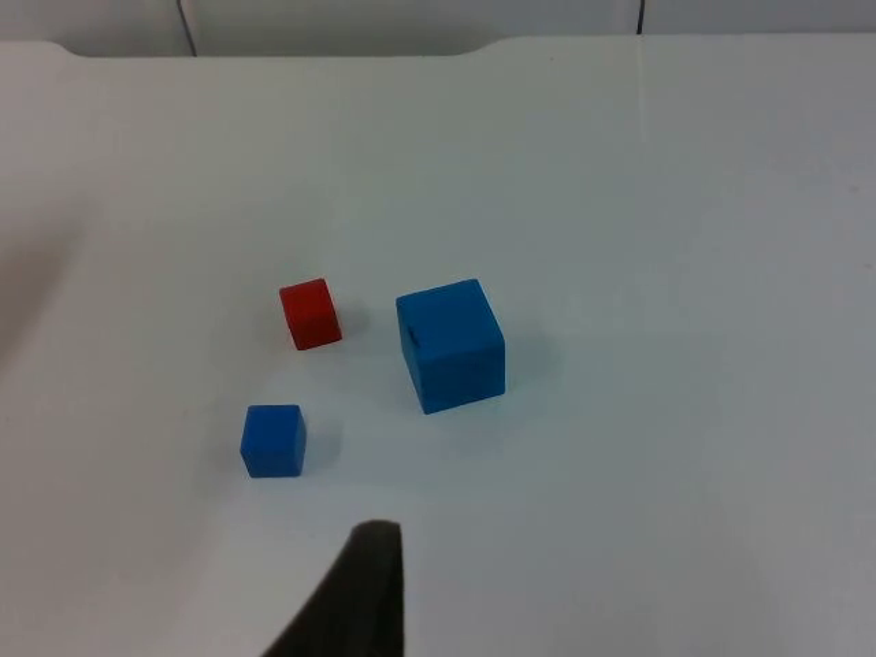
I need the width of the small blue block at (275,434). Round it.
The small blue block at (275,434): about 0.04 m.
Could you tell me the width of the red block at (308,308)? Round it.
Best guess: 0.03 m.
